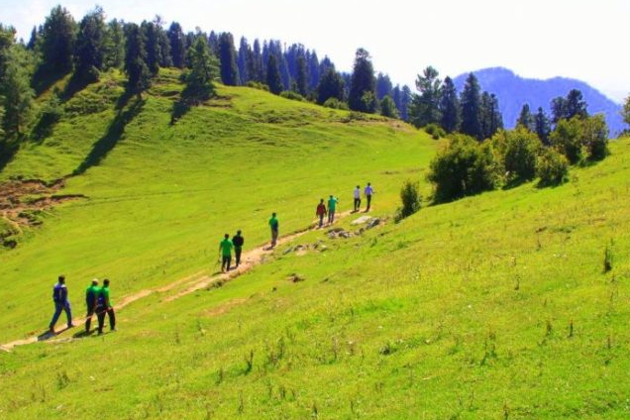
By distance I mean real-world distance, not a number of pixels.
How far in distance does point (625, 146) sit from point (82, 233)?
166ft

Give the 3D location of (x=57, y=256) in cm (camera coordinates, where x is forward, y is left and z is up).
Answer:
(4992, 2370, -424)

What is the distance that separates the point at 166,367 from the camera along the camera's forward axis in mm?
15728

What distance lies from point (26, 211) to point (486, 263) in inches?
2563

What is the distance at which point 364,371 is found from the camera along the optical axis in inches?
471

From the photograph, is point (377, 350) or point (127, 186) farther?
point (127, 186)

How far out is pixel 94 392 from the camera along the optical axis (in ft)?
47.9

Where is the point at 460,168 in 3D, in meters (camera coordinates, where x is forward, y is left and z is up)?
(38.39, -9.79, 2.79)

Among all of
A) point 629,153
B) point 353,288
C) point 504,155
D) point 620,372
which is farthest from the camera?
point 504,155

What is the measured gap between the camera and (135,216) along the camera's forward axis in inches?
2467

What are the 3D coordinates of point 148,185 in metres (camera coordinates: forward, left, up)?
(76.41, 23.35, 3.39)

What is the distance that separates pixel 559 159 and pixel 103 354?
26.0 metres

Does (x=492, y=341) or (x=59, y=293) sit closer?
(x=492, y=341)

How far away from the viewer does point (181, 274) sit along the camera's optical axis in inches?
1335

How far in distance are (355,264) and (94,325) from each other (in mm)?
12694

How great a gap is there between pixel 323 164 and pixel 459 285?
211ft

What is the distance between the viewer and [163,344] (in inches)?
744

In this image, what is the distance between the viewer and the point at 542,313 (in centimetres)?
1277

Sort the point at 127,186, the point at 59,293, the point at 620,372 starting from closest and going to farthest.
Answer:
the point at 620,372, the point at 59,293, the point at 127,186

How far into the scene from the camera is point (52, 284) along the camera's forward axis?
39.1 m

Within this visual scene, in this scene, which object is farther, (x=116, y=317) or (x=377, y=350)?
(x=116, y=317)

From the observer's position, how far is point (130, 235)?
53745 mm

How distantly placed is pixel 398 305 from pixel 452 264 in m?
4.11
